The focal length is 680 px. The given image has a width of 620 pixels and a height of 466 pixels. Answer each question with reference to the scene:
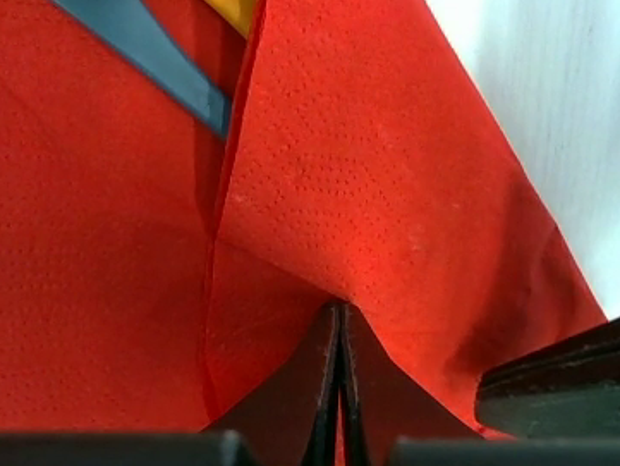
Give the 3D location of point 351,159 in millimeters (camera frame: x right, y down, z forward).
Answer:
(8, -14, 133)

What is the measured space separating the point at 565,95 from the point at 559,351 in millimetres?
67

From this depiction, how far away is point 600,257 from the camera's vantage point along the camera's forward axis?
184 millimetres

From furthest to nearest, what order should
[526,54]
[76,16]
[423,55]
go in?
[526,54] → [423,55] → [76,16]

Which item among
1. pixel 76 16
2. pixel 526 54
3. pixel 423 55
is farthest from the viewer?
pixel 526 54

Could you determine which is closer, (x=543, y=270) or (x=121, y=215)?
(x=121, y=215)

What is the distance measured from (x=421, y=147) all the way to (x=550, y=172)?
1.97 inches

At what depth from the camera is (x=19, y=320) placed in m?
0.123

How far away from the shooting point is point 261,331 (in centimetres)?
13.9

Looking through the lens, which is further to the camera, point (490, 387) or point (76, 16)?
point (490, 387)

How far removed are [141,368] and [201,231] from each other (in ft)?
0.098

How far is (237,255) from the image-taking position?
134mm

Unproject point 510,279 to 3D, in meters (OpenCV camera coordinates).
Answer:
(0.049, 0.011, 0.160)

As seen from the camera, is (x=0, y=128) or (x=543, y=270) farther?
(x=543, y=270)

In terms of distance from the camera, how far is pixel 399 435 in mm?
80

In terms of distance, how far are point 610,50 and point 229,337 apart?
0.121 m

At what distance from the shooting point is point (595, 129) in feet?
0.571

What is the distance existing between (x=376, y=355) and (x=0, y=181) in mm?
70

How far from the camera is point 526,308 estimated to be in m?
0.165

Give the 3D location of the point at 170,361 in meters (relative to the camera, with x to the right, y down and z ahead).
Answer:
(-0.028, 0.026, 0.136)

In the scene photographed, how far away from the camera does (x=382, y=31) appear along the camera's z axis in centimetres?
12.9

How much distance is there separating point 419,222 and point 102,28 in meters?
0.072

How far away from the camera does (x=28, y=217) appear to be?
120mm
